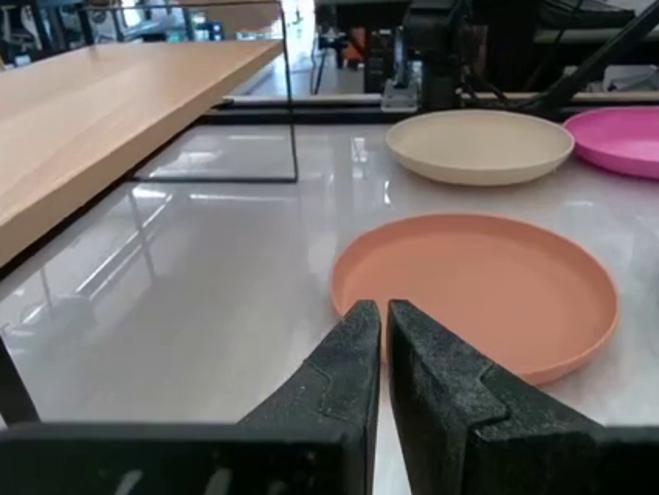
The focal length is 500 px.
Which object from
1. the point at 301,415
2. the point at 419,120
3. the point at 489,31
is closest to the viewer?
the point at 301,415

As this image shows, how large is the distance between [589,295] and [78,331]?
35.8 cm

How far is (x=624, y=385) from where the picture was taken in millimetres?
281

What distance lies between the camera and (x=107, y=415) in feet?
0.956

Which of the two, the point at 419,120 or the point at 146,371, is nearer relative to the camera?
the point at 146,371

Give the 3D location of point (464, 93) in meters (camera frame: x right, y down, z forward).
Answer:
(0.198, -0.225, 0.730)

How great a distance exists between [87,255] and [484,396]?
0.454 meters

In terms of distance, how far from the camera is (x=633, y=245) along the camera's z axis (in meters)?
0.403

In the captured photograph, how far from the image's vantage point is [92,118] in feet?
0.874

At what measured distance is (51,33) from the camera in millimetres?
3584

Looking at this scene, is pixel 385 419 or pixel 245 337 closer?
pixel 385 419

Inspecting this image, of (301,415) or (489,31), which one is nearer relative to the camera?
(301,415)

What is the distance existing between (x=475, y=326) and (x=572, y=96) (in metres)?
0.518

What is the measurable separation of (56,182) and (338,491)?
0.191 metres

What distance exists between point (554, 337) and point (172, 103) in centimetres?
26.9

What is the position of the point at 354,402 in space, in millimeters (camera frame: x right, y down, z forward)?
(3, 20, 64)

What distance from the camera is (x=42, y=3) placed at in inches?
137.42

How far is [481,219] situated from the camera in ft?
1.371

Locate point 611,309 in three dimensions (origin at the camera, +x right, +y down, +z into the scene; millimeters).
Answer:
(176, 39, 309)

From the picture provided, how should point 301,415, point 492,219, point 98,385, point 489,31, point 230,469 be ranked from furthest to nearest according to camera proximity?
point 489,31
point 492,219
point 98,385
point 301,415
point 230,469

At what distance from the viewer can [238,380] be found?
1.012 ft

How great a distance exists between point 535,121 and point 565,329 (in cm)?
36.3

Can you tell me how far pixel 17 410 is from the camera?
167mm
